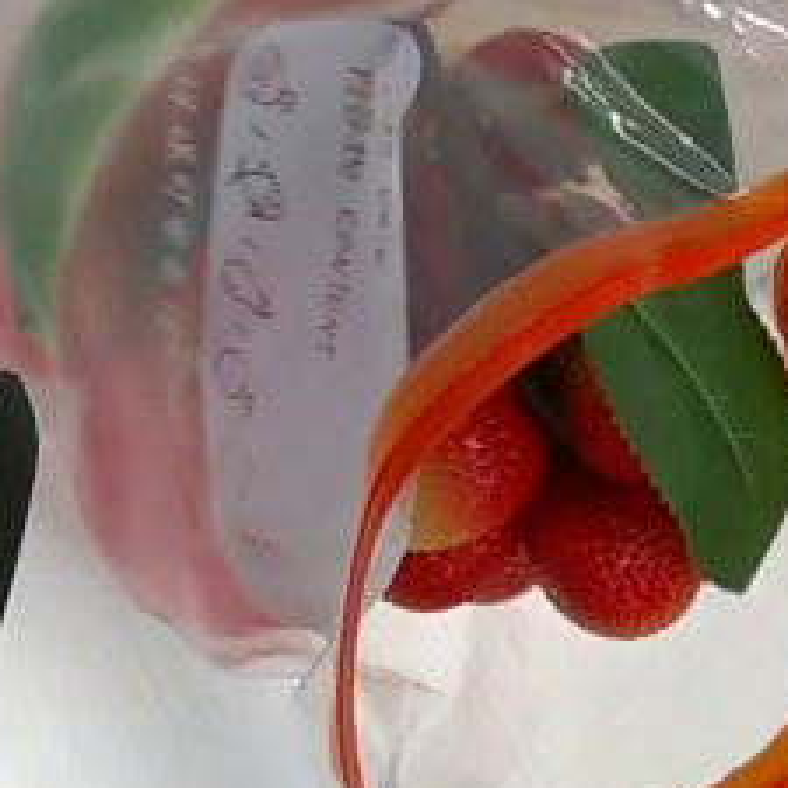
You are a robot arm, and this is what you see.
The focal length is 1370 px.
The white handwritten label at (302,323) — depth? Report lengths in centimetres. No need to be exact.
24 cm.
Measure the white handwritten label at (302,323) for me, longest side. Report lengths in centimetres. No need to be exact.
11 cm.
